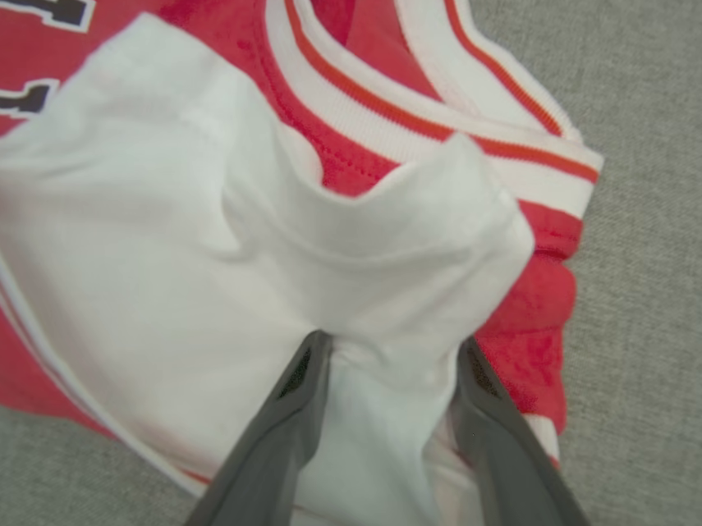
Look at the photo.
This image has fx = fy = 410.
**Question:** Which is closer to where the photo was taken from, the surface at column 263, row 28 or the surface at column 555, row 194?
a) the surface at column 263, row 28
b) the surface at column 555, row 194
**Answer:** b)

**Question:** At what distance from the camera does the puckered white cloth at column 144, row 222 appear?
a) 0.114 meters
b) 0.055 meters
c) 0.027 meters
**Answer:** a)

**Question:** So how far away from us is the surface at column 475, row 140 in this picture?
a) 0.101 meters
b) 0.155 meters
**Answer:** a)

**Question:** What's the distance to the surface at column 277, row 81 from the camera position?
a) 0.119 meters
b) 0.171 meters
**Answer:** a)

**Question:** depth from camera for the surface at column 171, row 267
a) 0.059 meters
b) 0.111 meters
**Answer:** b)

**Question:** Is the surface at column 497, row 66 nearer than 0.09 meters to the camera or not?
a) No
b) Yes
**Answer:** a)

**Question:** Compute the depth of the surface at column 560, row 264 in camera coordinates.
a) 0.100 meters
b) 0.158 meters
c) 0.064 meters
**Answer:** a)

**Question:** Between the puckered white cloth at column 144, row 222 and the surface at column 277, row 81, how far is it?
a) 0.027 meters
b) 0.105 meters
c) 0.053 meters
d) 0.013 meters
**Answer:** c)

